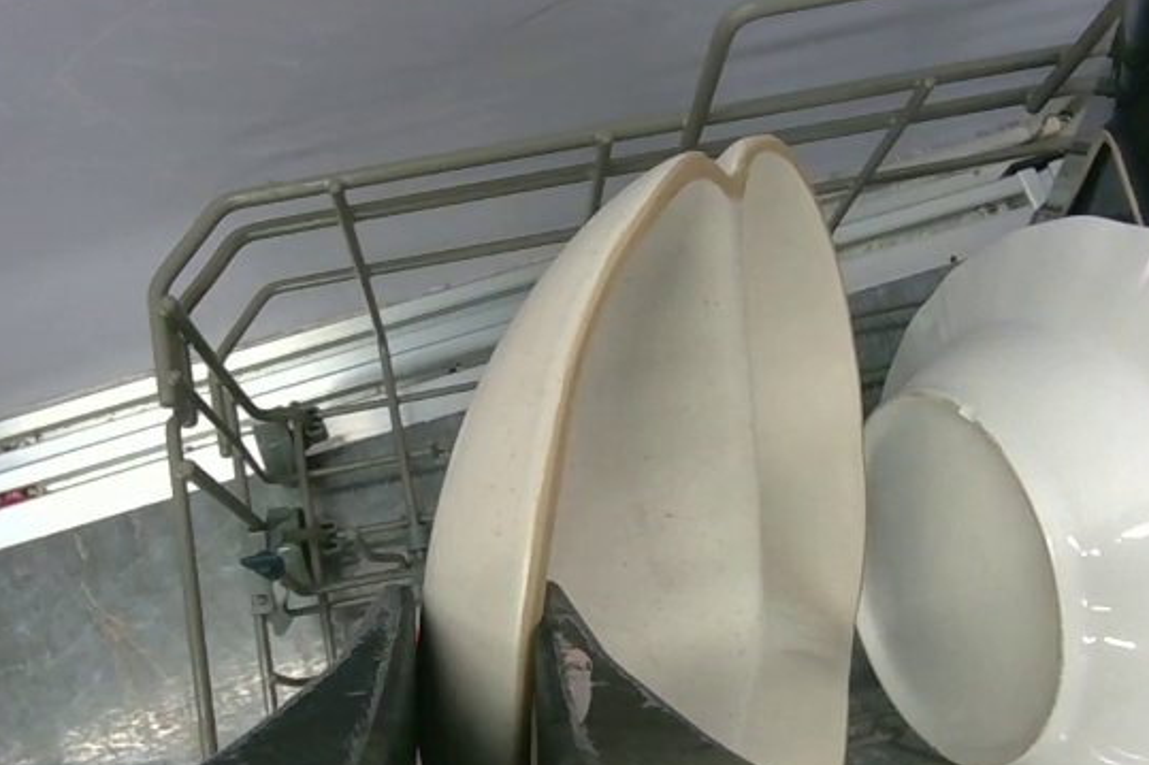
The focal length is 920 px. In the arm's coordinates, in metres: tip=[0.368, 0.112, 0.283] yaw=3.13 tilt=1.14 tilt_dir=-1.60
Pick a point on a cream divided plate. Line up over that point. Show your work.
Cream divided plate: pixel (657, 450)
Where the gripper would land: (475, 606)
Error right in the image ≈ 0.044 m
Error up in the image ≈ 0.044 m
Image right, in the arm's axes = (cos(yaw), sin(yaw)) = (cos(3.13), sin(3.13)) = (-1.000, 0.012)
Image up, in the arm's axes = (-sin(yaw), cos(yaw)) = (-0.012, -1.000)
Move = error right · image right + error up · image up = 0.044 · (-1.000, 0.012) + 0.044 · (-0.012, -1.000) = (-0.045, -0.043) m
Goal = tip + move = (0.368, 0.112) + (-0.045, -0.043) = (0.323, 0.069) m
Length of the move = √((-0.045)² + (-0.043)²) = 0.062 m
Lined up before the move (within 0.02 m)? 0.062 ≥ 0.02, so no
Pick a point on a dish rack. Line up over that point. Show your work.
Dish rack: pixel (325, 561)
Where the gripper would land: (475, 606)
Error right in the image ≈ -0.061 m
Error up in the image ≈ 0.056 m
Image right, in the arm's axes = (cos(yaw), sin(yaw)) = (cos(3.13), sin(3.13)) = (-1.000, 0.012)
Image up, in the arm's axes = (-sin(yaw), cos(yaw)) = (-0.012, -1.000)
Move = error right · image right + error up · image up = -0.061 · (-1.000, 0.012) + 0.056 · (-0.012, -1.000) = (0.060, -0.057) m
Goal = tip + move = (0.368, 0.112) + (0.060, -0.057) = (0.428, 0.055) m
Length of the move = √(0.060² + (-0.057)²) = 0.083 m
Lined up before the move (within 0.02 m)? 0.083 ≥ 0.02, so no
